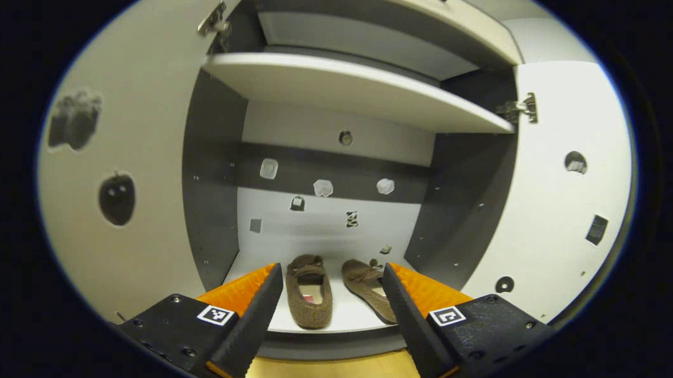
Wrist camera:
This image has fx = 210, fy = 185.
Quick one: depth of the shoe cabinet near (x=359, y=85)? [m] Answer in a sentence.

From the viewpoint of this photo, the shoe cabinet near (x=359, y=85) is 0.226 m away.

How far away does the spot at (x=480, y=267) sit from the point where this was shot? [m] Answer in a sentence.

Along the camera's viewing axis, the spot at (x=480, y=267) is 0.279 m out.

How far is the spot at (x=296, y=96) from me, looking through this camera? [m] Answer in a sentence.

The range from the camera to the spot at (x=296, y=96) is 0.323 m.

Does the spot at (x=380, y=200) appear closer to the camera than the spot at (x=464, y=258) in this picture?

no

